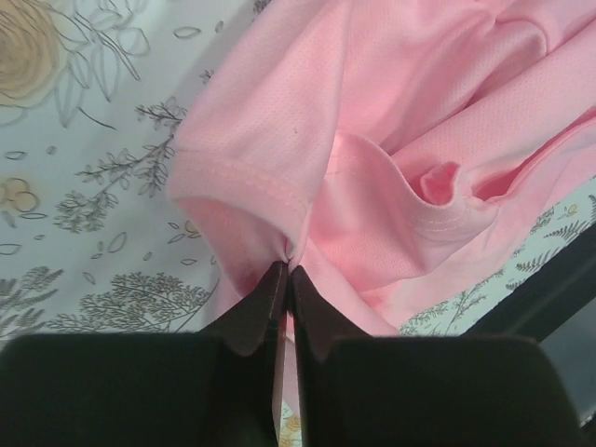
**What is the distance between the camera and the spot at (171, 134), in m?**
0.139 metres

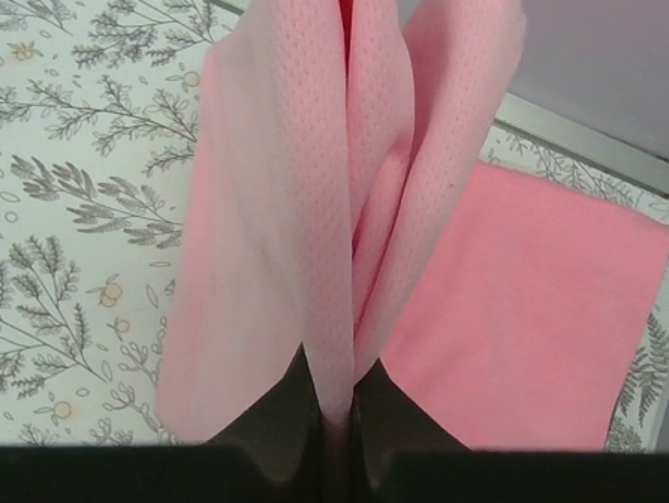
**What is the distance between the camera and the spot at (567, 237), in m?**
0.335 metres

